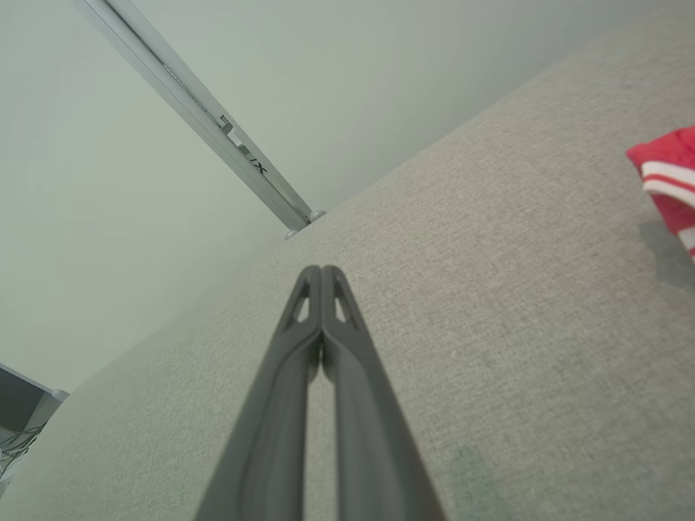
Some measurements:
Is the surface at 446,51 more remote from the camera than the surface at 140,422? Reply YES or NO. -> YES
Estimate the real-world distance between the surface at 541,379 and the surface at 672,383. Give it in mm. Roughly is fine. Tell me briefly. -> Around 46 mm.
what is distance of the surface at 188,42 to the camera
Give it in mm. Roughly is fine. Tell me briefly. -> Approximately 563 mm.
Okay, how far behind the surface at 684,107 does the surface at 30,359 sit, in mm? Roughly is fine. Tell me briefly. -> 726 mm.
Tell me the distance between the camera and the surface at 672,383. Give it in mm. Roughly is fine. Tell me briefly. -> 139 mm, roughly.
